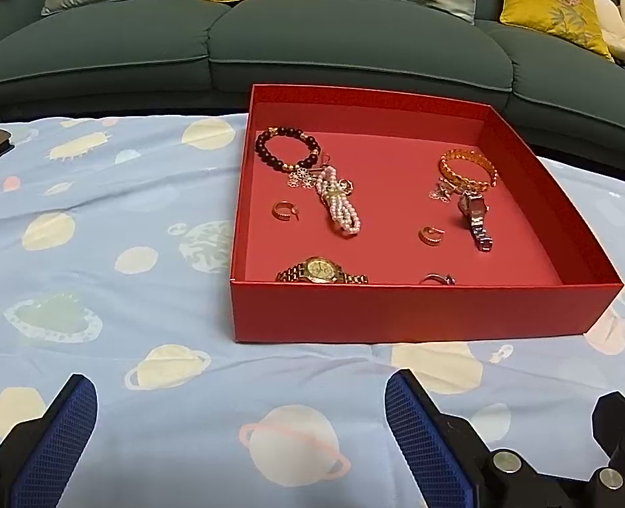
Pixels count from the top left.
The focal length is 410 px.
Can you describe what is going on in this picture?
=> An open red box holding watches, bracelets and other small pieces of jewelry sits on a light blue cloth printed with planets. A dark green sofa with cushions is behind it. Two blue-padded gripper fingers reach in from the bottom of the view.
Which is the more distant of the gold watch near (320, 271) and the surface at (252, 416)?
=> It's the gold watch near (320, 271).
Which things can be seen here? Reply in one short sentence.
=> There is a red box with watches, beaded bracelets and small ring-shaped jewelry, a planet-print cloth, a green sofa, cushions and gripper fingers.
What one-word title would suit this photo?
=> Jewelry
